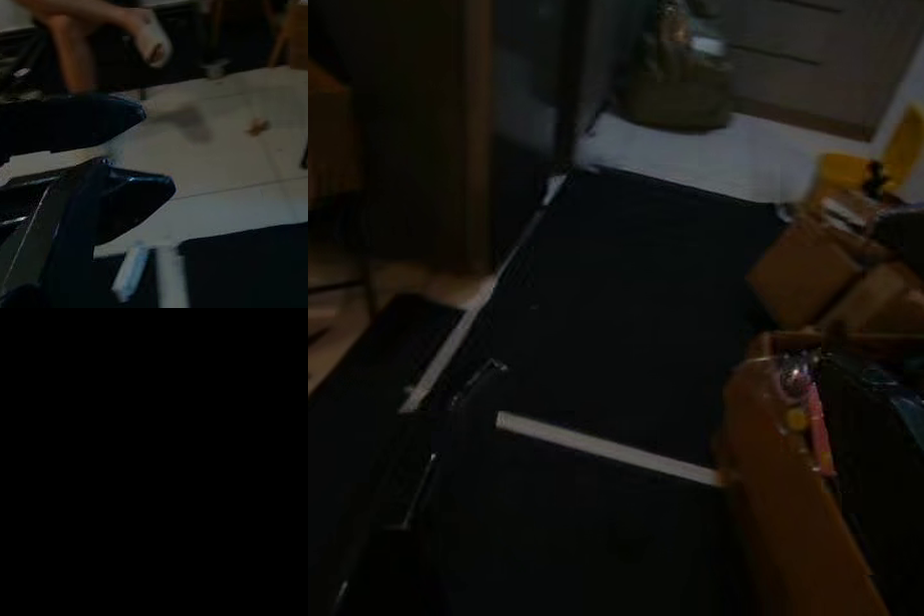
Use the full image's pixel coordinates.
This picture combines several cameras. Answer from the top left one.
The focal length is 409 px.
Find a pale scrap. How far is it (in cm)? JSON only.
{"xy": [130, 272], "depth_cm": 100.4}
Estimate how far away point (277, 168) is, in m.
1.27
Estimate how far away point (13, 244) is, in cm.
7.3
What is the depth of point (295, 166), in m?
1.26
